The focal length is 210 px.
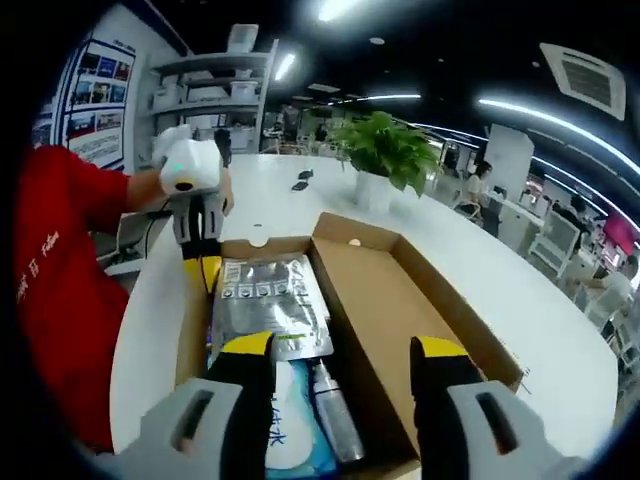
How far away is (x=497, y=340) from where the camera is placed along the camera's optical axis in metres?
0.175

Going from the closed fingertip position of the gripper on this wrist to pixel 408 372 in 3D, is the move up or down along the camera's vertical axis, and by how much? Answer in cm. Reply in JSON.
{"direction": "down", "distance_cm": 5.5}

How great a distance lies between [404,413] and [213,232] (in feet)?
0.905

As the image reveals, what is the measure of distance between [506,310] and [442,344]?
0.434 m

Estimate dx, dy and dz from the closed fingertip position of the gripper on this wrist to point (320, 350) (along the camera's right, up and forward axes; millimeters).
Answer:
(-26, -45, 51)

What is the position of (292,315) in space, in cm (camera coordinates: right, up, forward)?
(-4.6, -7.5, 20.7)

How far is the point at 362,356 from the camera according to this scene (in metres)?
0.154

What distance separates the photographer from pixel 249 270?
25.8 centimetres

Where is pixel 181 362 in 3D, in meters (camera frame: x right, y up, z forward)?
(-0.126, -0.097, 0.115)

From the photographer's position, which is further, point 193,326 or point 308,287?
point 308,287

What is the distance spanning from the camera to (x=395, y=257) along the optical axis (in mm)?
361

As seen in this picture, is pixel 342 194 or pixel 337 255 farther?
pixel 342 194

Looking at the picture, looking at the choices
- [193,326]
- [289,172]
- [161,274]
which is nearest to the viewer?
[193,326]

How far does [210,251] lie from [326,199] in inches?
21.17

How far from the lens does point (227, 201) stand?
0.838ft

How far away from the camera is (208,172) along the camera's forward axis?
19.7 centimetres

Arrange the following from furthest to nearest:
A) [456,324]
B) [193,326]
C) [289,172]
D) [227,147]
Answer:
[289,172]
[227,147]
[456,324]
[193,326]

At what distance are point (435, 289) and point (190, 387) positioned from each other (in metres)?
0.299

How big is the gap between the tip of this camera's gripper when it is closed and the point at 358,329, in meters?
0.052

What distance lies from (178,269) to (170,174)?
22.5 cm

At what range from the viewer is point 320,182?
930mm

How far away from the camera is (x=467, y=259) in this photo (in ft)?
1.743

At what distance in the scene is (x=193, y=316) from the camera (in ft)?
0.562

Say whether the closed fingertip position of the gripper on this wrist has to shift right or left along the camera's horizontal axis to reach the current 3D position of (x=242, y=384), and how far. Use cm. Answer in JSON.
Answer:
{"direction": "left", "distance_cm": 4.8}

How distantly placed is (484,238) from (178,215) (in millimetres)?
963

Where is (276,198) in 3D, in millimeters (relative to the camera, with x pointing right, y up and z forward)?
(-199, 149, 667)
